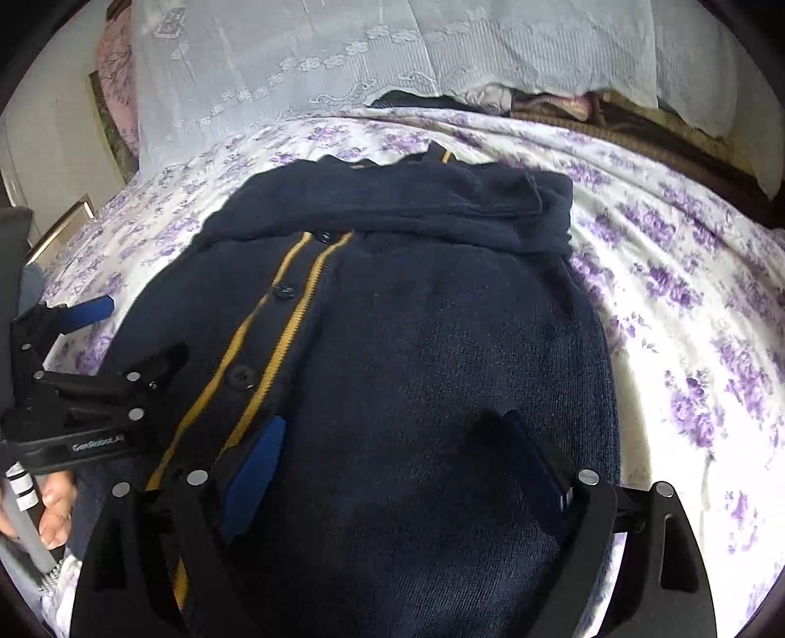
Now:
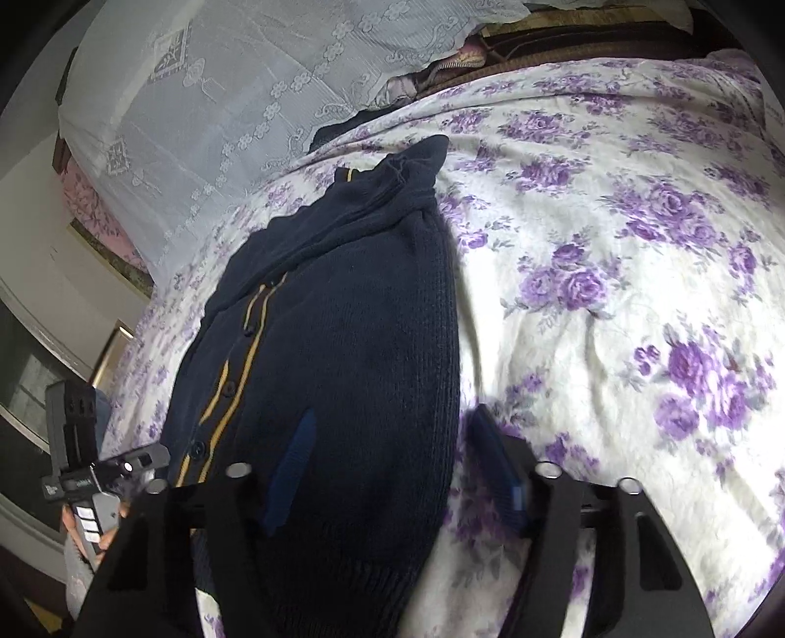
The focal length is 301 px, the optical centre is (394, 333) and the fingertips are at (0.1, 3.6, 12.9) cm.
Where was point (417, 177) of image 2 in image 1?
[559, 216]
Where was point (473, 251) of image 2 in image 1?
[630, 341]
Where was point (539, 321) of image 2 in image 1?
[680, 446]
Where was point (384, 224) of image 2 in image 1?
[518, 247]
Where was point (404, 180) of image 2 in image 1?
[542, 209]
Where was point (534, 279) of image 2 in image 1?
[675, 400]
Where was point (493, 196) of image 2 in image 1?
[626, 282]
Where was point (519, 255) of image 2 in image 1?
[664, 368]
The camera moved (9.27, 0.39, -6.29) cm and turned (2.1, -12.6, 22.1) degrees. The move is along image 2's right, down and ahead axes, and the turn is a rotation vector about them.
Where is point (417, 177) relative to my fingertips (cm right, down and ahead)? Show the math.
Match in image 1: (559, 216)
Lens distortion: too large to triangulate
Depth ≈ 21.7 cm
Right of the camera ≈ 1.9 cm
Down from the camera ≈ -12.5 cm
Offset = (right, down, depth) - fingertips = (1.9, -12.5, 21.7) - (0.1, 3.6, 12.9) = (1.8, -16.1, 8.8) cm
Would the fingertips close on that exact spot? no
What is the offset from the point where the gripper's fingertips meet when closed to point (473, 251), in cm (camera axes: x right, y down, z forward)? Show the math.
Match in image 1: (630, 341)
Lens distortion: too large to triangulate
Depth ≈ 15.4 cm
Right of the camera ≈ 4.3 cm
Down from the camera ≈ -4.4 cm
Offset = (right, down, depth) - fingertips = (4.3, -4.4, 15.4) - (0.1, 3.6, 12.9) = (4.2, -8.0, 2.5) cm
Would the fingertips close on that exact spot? no
